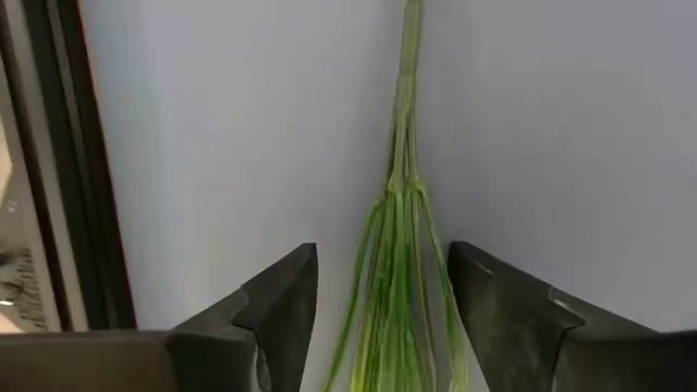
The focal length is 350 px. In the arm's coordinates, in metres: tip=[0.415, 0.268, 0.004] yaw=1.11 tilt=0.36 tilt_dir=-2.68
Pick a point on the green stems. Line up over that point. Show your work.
Green stems: pixel (398, 273)
Going straight down, the gripper lands at: (384, 260)
Error right in the picture ≈ 0.004 m
Error up in the picture ≈ -0.002 m
Picture right, in the arm's axes = (cos(yaw), sin(yaw)) = (cos(1.11), sin(1.11)) = (0.445, 0.896)
Picture up, in the arm's axes = (-sin(yaw), cos(yaw)) = (-0.896, 0.445)
Move = error right × picture right + error up × picture up = 0.004 × (0.445, 0.896) + (-0.002) × (-0.896, 0.445) = (0.004, 0.003) m
New position = tip + move = (0.415, 0.268) + (0.004, 0.003) = (0.419, 0.271) m
Distance to move = √(0.004² + 0.003²) = 0.005 m
Already lined up (within 0.02 m)? 0.005 < 0.02, so yes
